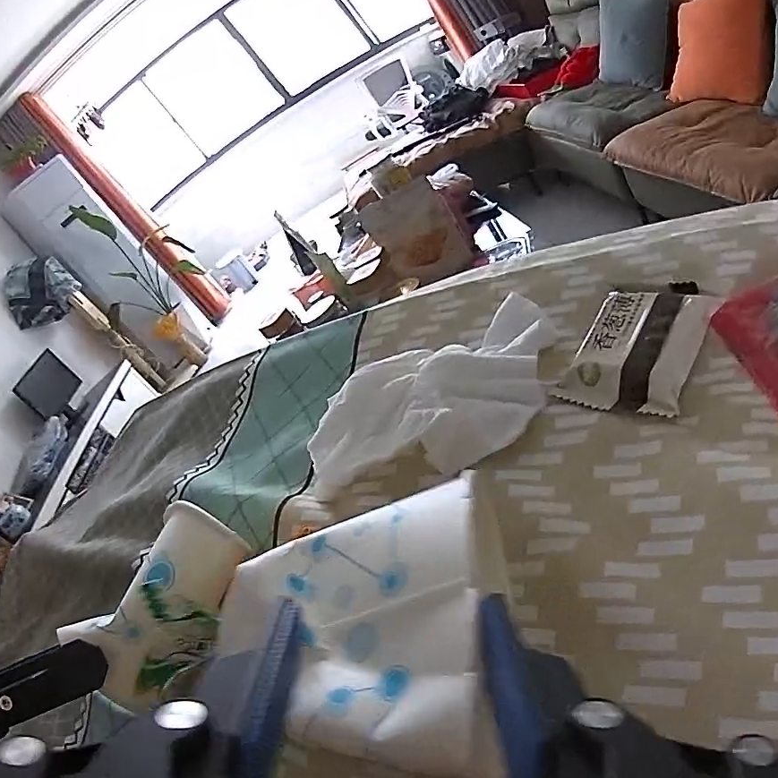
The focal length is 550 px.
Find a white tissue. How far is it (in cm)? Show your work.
Location: (464, 401)
Opposite edges: (314, 467), (537, 356)
Size in pixels = √((537 - 314)² + (467 - 356)²) = 249 px
Real size ≈ 9.7 cm
Distance from the camera = focal length × real size / size in pixels = 550 × 9.7 / 249 = 21.4 cm
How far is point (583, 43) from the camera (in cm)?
174.6
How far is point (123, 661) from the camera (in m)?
0.16
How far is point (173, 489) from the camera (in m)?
0.29
